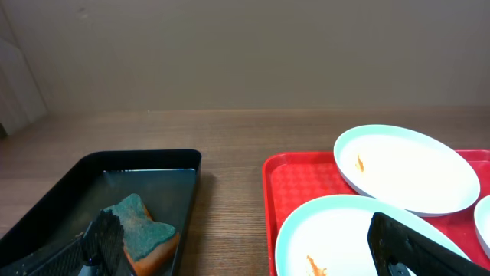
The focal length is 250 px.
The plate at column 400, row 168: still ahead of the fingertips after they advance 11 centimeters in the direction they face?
yes
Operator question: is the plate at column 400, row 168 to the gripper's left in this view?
no
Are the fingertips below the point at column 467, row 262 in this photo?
no
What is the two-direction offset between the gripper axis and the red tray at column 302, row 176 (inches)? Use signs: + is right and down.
(3.4, 5.8)
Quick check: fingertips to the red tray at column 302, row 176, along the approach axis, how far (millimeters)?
245
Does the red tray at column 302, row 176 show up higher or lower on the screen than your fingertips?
higher
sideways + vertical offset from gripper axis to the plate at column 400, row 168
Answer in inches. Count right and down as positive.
(9.5, 5.4)
